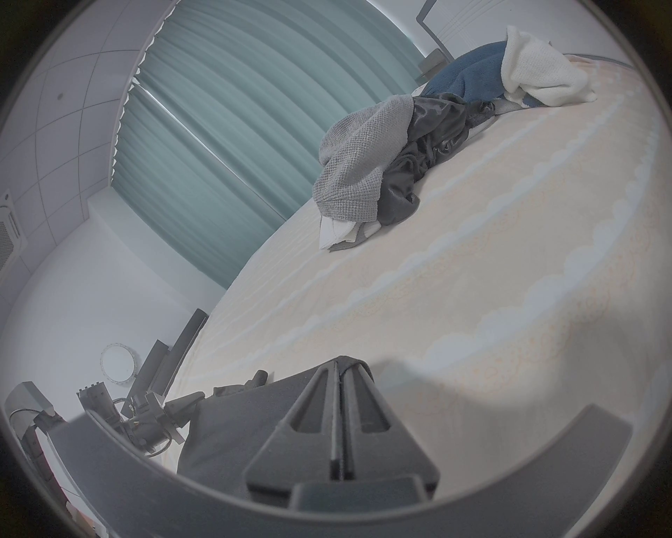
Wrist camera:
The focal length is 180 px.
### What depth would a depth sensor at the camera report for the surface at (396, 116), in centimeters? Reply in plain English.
The surface at (396, 116) sits about 17.2 cm away.

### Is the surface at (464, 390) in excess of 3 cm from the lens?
Yes.

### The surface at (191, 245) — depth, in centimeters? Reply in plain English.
Its depth is about 194.0 cm.

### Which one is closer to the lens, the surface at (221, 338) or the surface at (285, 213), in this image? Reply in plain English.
Should be the surface at (221, 338).

